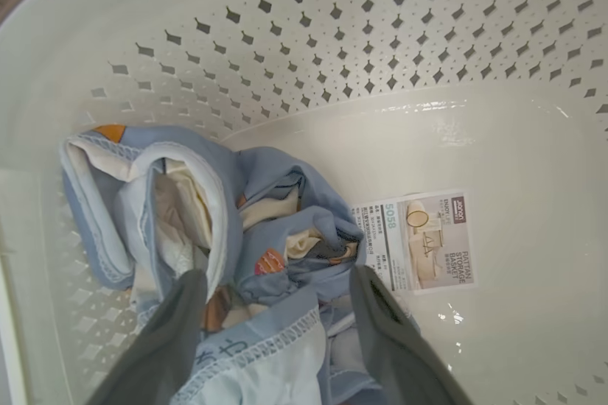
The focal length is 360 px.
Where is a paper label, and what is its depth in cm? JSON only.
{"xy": [416, 226], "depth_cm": 20.5}
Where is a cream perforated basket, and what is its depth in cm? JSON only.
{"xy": [603, 205], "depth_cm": 17.7}
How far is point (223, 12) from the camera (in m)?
0.112
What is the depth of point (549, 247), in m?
0.188
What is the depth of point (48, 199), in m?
0.136
